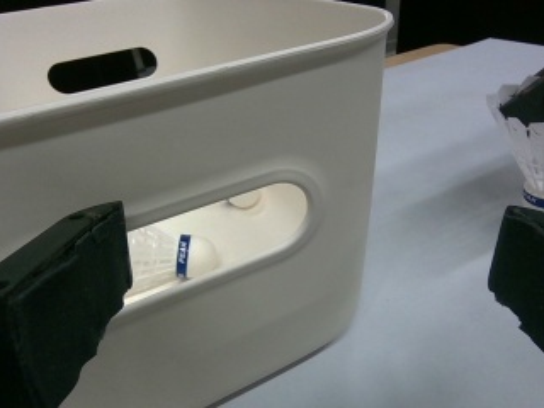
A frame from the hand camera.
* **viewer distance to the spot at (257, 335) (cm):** 15.8
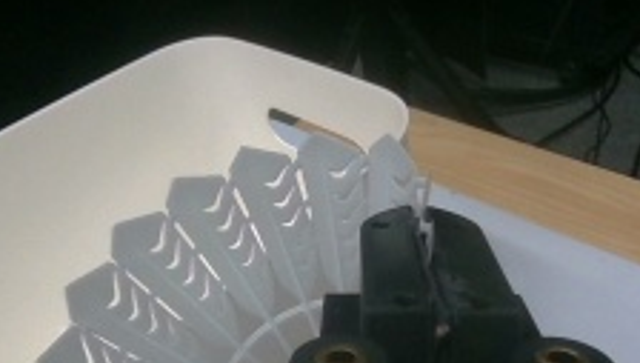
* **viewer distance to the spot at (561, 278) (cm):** 36.2
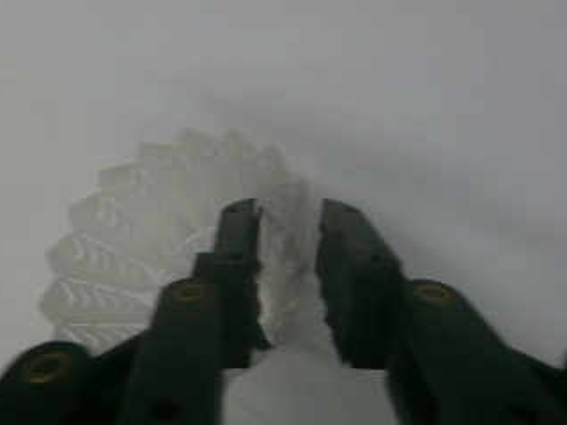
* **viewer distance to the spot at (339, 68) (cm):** 19.3
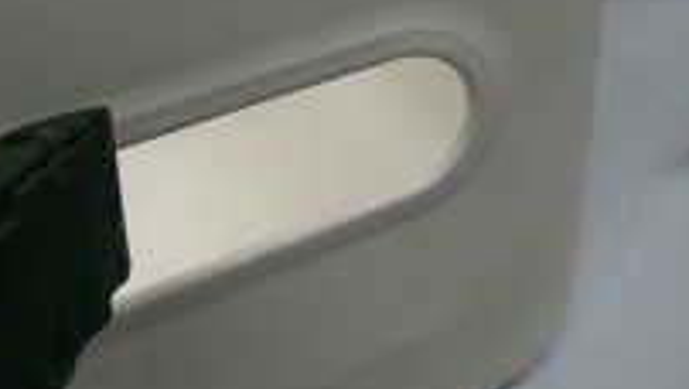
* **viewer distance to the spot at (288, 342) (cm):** 14.9
